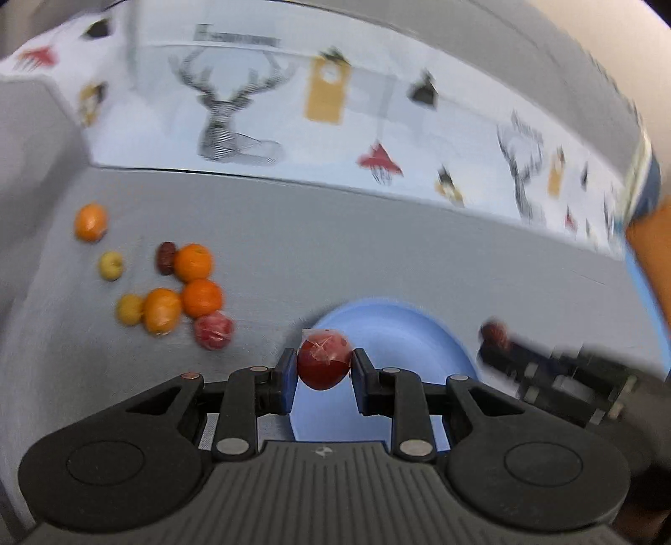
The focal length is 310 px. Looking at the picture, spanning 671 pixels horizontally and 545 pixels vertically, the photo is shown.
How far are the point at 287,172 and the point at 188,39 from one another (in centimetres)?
27.2

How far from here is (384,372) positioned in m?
0.108

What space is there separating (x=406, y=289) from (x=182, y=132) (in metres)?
0.374

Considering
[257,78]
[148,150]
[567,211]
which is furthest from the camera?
[567,211]

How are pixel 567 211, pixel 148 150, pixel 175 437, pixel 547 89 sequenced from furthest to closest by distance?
1. pixel 567 211
2. pixel 547 89
3. pixel 148 150
4. pixel 175 437

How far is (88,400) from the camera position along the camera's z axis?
0.185 metres

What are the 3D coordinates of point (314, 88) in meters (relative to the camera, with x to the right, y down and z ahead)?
(-0.019, -0.298, 0.420)

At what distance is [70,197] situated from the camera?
10.36 inches

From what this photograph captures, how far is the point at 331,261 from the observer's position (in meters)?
0.347

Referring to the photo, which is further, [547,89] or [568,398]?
[547,89]

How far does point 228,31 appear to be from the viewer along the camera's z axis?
0.338 m

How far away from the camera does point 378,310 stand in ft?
0.997

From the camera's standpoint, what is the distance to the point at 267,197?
0.372 m

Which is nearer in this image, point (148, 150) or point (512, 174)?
point (148, 150)

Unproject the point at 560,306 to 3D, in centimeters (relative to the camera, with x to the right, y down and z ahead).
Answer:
(42.3, 4.8, 45.0)

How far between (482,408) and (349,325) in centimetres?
21.5

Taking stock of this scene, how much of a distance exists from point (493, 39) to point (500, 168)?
0.917 feet

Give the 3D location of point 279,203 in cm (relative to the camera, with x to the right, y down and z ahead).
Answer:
(-5.9, -9.4, 37.3)

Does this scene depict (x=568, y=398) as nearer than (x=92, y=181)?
Yes

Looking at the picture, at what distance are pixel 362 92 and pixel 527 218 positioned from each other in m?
0.442

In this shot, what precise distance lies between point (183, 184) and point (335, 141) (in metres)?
0.239

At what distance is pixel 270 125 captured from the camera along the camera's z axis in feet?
1.380

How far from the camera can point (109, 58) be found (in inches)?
10.63
